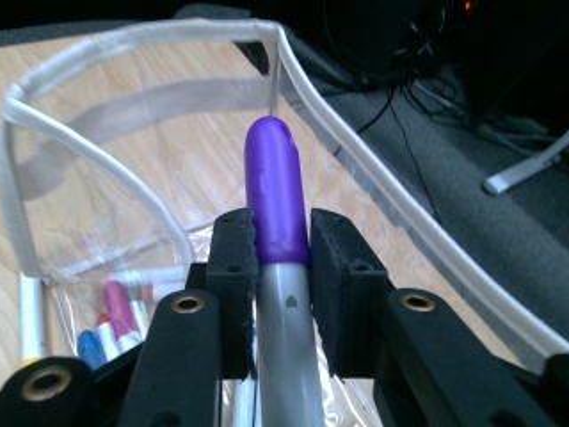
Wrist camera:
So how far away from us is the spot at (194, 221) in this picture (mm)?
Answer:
372 millimeters, roughly.
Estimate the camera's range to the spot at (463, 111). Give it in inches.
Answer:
About 73.0 inches.
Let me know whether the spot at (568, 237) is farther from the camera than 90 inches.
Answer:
No
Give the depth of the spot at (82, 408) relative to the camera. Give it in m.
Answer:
The spot at (82, 408) sits about 0.052 meters away.
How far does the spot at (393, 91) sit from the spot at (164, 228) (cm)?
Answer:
~186.3 centimeters
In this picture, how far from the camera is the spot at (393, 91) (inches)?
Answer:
Roughly 72.1 inches from the viewpoint.
